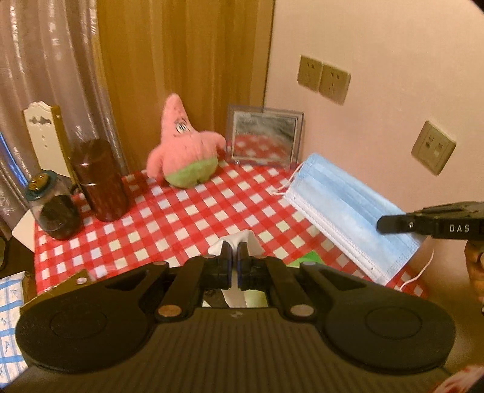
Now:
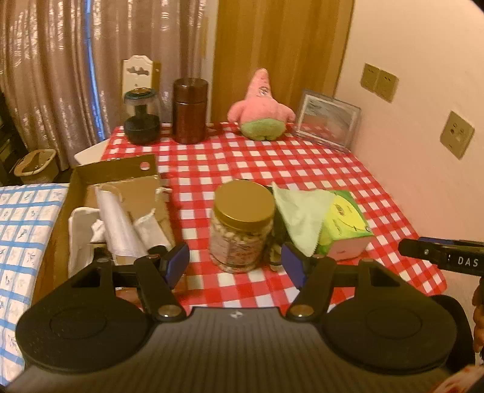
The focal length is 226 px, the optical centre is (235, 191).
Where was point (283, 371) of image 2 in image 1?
on the gripper
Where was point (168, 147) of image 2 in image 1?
[95, 233]
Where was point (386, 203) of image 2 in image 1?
hidden
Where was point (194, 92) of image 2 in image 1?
[99, 167]
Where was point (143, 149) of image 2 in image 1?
[70, 244]
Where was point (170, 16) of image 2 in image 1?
[61, 41]
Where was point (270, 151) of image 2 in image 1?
[208, 200]
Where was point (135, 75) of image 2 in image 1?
[39, 125]
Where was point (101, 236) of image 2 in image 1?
hidden
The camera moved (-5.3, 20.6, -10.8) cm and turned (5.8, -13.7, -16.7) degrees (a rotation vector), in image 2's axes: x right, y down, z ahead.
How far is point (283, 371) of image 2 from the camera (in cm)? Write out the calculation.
In image 1: it moves with the camera, so can't triangulate
Estimated depth ≈ 3.5 cm
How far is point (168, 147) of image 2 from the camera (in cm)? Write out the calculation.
In image 1: (95, 233)
Lens distortion: too large to triangulate
Estimated depth ≈ 66.4 cm
